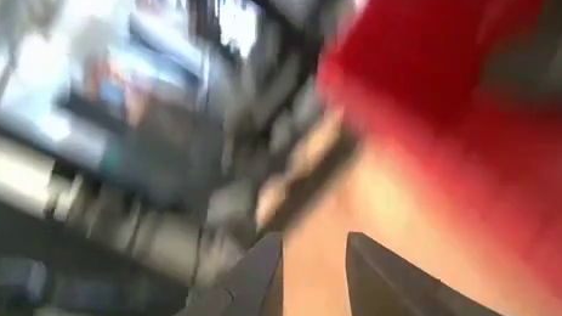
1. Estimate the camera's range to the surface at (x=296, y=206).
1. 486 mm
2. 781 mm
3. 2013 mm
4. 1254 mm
2
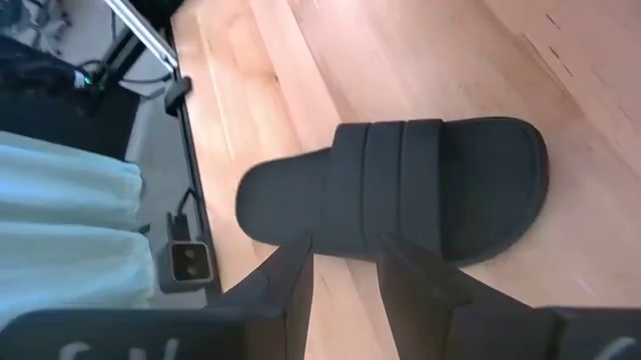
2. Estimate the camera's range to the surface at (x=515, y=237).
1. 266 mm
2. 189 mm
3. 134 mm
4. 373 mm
2
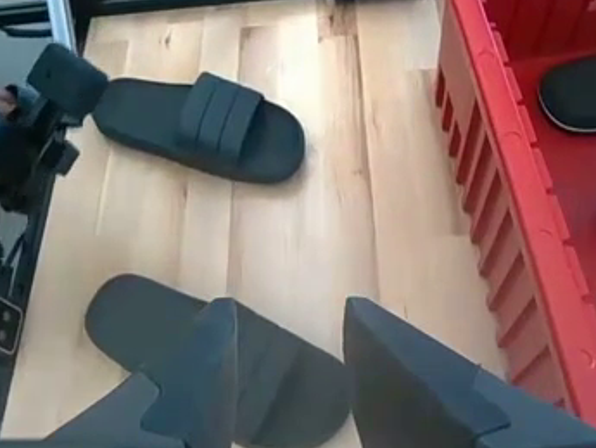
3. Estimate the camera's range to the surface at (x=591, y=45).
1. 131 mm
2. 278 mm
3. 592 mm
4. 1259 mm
3
